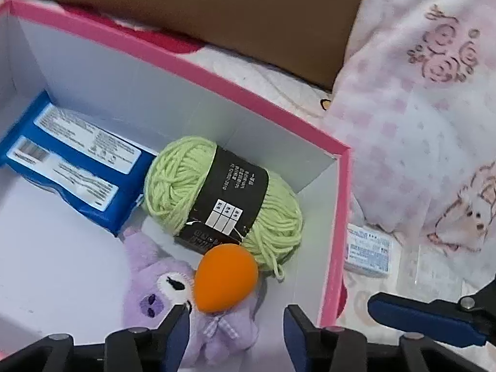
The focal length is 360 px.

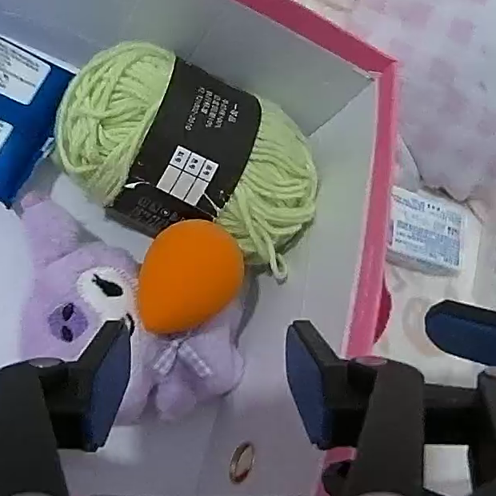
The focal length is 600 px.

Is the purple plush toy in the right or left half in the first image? left
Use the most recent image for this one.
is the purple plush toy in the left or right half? left
